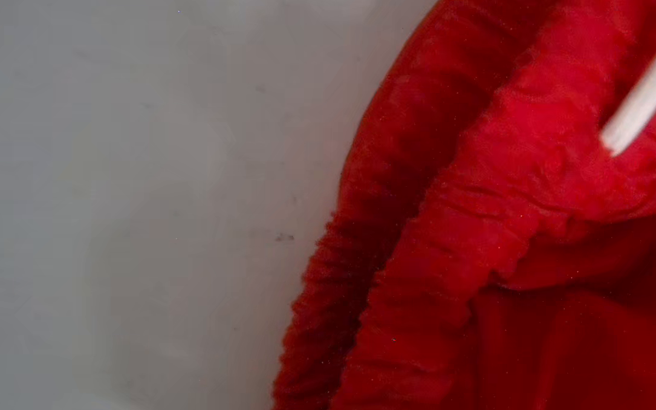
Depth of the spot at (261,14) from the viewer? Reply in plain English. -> The distance from the camera to the spot at (261,14) is 4.1 inches.
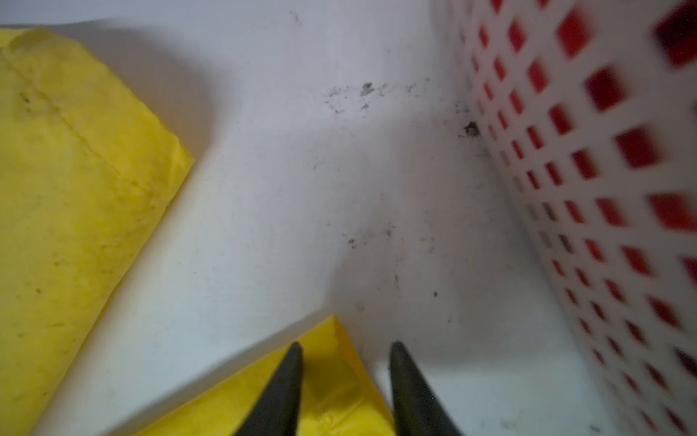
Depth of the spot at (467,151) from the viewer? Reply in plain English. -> The distance from the camera to the spot at (467,151) is 4.6 inches.
